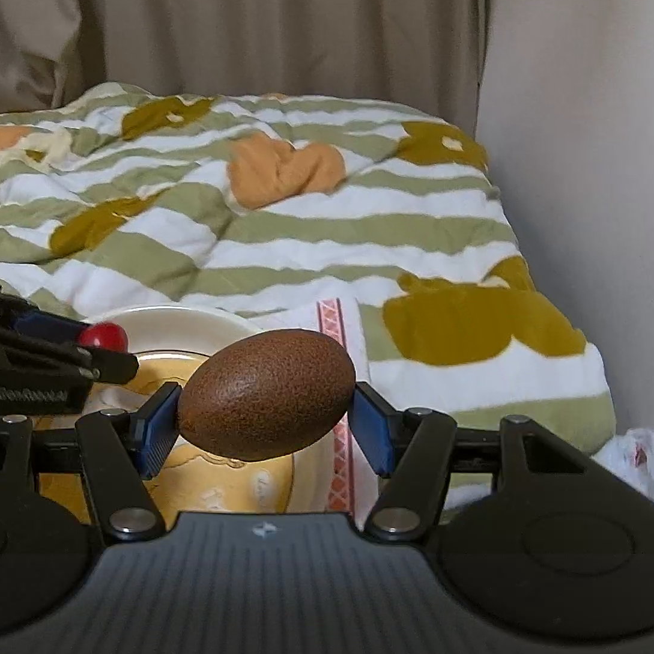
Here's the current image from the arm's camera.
### If the brown kiwi @ 268,396 rolls and bumps the red cherry tomato @ 104,333, does the red cherry tomato @ 104,333 get pushed left or right as the camera sees it?
Left.

### If the red cherry tomato @ 104,333 were pushed sideways until it fit snugly against the brown kiwi @ 268,396, which way would it travel in the photo, right or left?
Right.

